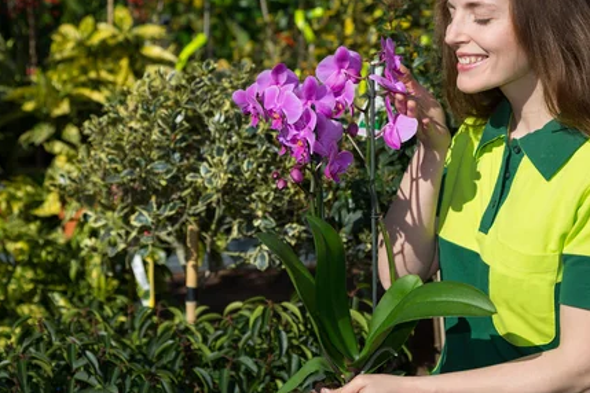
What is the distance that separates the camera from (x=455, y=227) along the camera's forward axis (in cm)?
163

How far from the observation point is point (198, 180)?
9.40ft

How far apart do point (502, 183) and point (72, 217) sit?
2.52 m

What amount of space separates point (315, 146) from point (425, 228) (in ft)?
0.95

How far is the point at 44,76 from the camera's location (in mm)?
4738

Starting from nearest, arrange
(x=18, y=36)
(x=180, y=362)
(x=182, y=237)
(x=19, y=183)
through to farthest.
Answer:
(x=180, y=362), (x=182, y=237), (x=19, y=183), (x=18, y=36)

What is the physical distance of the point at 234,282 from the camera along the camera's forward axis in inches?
163

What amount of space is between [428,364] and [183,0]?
360 centimetres

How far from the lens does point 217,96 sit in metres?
3.00

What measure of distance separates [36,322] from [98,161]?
21.5 inches

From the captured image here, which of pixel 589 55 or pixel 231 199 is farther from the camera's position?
pixel 231 199

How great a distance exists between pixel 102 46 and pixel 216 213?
212 centimetres

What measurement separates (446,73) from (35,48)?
4795 mm

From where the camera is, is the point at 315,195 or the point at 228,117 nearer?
the point at 315,195

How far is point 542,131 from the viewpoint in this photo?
4.93ft

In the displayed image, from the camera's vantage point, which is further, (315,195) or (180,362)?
(180,362)

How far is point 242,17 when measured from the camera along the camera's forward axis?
20.2 ft

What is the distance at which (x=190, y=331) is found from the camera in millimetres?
2696

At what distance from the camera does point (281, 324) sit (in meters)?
2.71

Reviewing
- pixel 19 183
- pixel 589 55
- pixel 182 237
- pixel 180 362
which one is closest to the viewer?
pixel 589 55

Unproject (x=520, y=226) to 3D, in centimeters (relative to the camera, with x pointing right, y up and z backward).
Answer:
(34, -4, -145)

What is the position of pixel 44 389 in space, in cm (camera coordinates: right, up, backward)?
(-59, -46, -233)

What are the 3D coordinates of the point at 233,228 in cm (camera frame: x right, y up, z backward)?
(-18, -10, -292)
